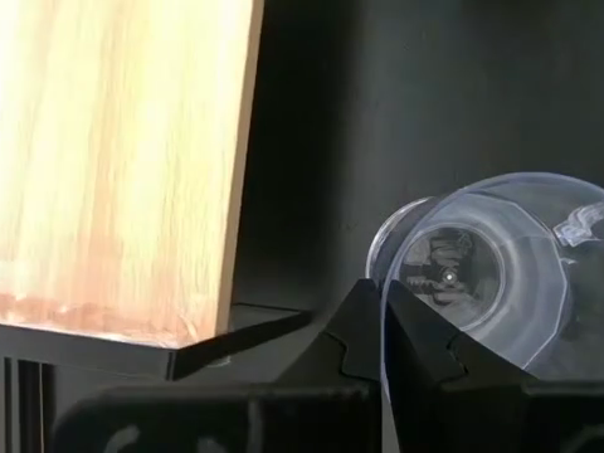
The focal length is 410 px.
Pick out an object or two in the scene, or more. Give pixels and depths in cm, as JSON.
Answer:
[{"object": "shelf", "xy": [88, 164], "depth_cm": 20.4}]

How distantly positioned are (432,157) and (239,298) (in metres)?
0.189

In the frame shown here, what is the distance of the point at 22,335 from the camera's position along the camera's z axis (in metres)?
0.201

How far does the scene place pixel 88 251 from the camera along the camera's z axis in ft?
0.647

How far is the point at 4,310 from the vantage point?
0.678 ft

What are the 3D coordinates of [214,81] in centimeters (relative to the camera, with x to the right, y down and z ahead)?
(-3.9, -6.6, 18.9)

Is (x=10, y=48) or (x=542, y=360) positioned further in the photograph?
(x=10, y=48)

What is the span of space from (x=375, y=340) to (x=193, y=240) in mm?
129

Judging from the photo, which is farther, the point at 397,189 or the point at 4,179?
the point at 397,189

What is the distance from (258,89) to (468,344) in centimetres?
32.3

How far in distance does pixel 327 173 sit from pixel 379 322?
257 millimetres

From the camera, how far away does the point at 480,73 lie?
302 mm

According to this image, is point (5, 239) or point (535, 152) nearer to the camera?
point (5, 239)

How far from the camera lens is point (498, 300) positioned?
0.145 m

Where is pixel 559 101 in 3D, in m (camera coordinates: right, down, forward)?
(0.191, -0.093, 0.284)

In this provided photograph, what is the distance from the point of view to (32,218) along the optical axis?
0.685ft

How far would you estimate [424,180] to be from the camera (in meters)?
0.305

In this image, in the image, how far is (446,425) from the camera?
2.16 inches
